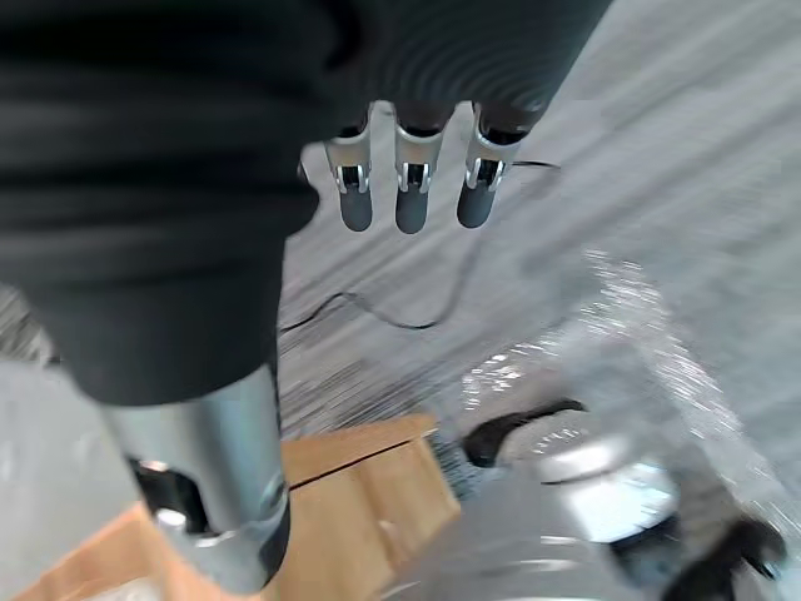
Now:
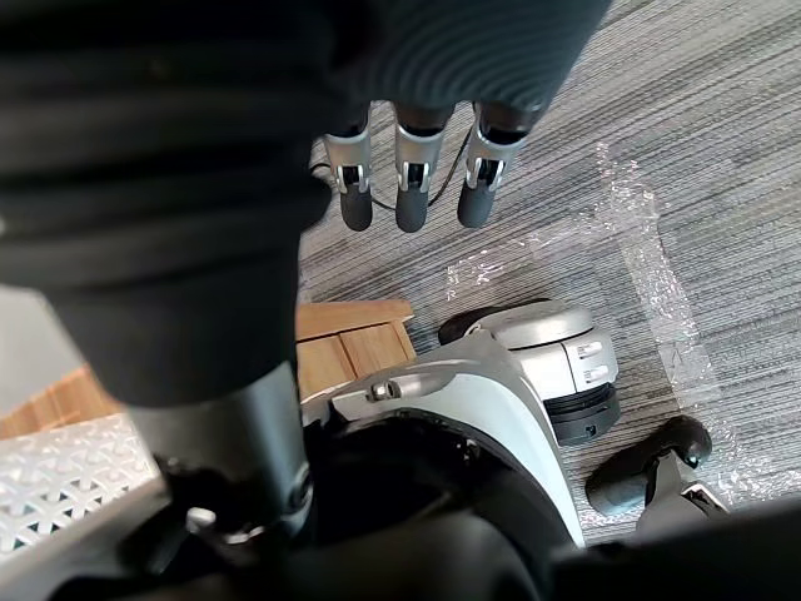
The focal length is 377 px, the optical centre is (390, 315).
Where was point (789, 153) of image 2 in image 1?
[781, 240]
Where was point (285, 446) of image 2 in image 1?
on the gripper
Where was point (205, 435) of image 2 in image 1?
on the gripper
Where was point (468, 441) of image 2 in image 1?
out of view
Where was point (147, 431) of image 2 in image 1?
on the gripper
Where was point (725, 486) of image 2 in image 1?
out of view
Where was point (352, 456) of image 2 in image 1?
out of view
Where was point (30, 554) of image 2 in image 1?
out of view
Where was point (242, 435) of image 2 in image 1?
on the gripper
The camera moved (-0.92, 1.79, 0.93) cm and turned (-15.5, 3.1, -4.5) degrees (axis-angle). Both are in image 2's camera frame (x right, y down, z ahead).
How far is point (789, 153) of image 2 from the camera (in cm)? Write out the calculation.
Same point in image 1: (781, 240)
Lens distortion: too large to triangulate
Estimated depth ≈ 52.4 cm
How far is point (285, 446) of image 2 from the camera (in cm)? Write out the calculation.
Same point in image 1: it moves with the camera, so can't triangulate
Estimated depth ≈ 7.3 cm
